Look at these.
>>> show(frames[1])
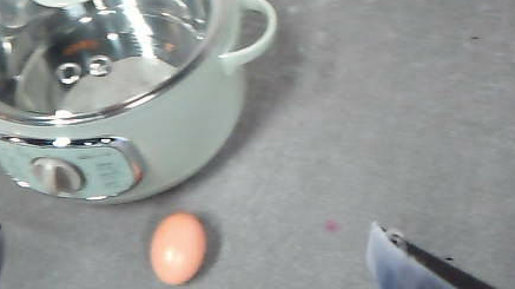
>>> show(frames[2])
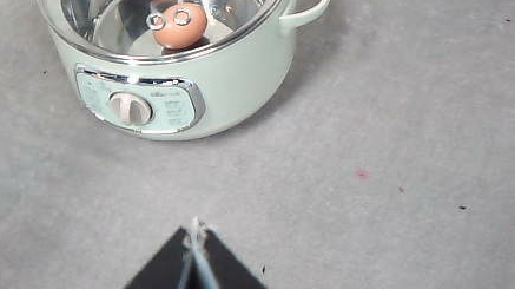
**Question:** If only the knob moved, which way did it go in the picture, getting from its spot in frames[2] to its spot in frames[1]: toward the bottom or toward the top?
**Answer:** toward the bottom

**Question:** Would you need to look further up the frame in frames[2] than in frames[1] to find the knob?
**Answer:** yes

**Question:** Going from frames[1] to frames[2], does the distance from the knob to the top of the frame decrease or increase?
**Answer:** decrease

